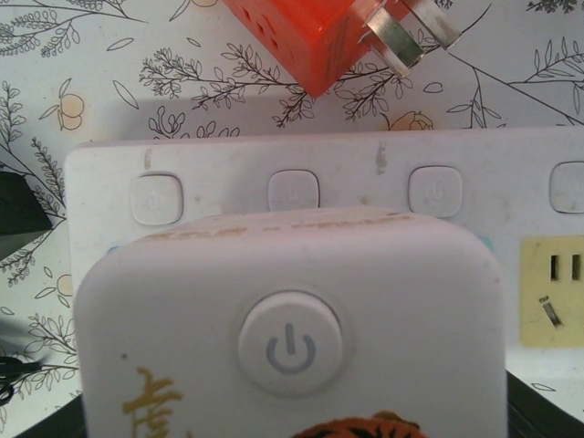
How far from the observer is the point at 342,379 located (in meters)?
0.05

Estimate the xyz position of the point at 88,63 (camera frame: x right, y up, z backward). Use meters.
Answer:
(-0.077, 0.059, -0.149)

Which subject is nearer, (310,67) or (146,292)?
(146,292)

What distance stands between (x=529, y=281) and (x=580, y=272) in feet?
0.05

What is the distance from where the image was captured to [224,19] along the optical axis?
0.14 m

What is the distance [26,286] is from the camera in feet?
0.51

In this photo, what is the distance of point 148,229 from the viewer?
12.0 centimetres

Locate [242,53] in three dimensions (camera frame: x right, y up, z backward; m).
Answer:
(-0.018, 0.061, -0.146)

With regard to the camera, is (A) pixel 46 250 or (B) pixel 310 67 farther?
(A) pixel 46 250

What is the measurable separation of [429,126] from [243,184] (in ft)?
0.24

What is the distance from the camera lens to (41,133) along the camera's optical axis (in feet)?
0.50

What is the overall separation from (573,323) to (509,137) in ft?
0.19

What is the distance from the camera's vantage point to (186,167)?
0.388 feet

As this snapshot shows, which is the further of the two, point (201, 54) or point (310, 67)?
point (201, 54)

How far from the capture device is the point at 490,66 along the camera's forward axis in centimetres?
14.1

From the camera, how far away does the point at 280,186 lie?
0.12 metres

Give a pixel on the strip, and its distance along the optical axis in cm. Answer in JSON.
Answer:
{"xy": [369, 160], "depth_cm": 11.5}

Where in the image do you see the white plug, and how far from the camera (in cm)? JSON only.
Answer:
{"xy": [290, 302], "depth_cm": 4.6}

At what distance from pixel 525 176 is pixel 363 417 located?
3.72 inches
